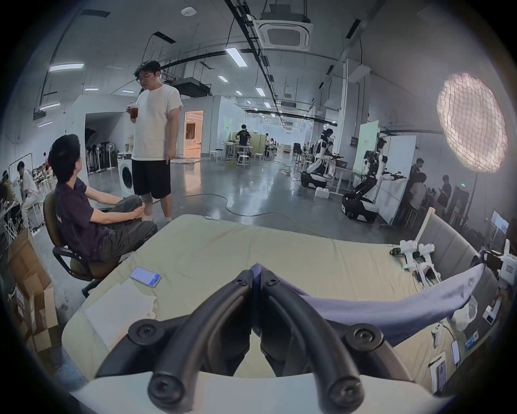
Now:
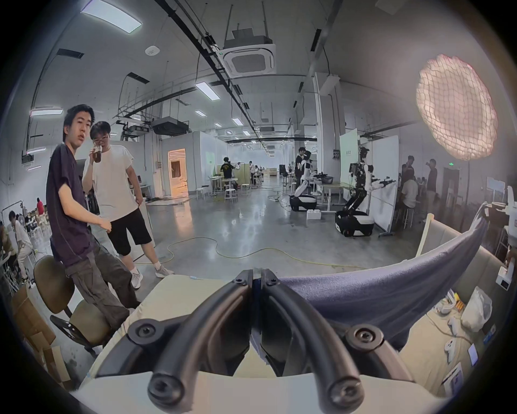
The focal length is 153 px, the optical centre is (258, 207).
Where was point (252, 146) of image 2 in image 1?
[269, 120]
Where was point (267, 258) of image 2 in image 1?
[273, 221]
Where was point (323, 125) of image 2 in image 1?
[346, 111]
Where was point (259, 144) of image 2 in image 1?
[278, 119]
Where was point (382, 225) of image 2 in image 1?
[385, 217]
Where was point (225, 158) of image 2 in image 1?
[243, 126]
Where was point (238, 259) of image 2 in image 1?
[245, 217]
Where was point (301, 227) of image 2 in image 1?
[309, 201]
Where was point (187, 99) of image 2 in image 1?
[211, 63]
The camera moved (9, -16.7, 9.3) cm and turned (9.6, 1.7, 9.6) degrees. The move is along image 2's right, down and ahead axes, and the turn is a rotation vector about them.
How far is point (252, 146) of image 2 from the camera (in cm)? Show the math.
In image 1: (269, 120)
Lens distortion: too large to triangulate
Depth ~ 635.9 cm
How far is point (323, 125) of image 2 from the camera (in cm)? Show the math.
In image 1: (346, 111)
Lens distortion: too large to triangulate
Depth ~ 470.7 cm
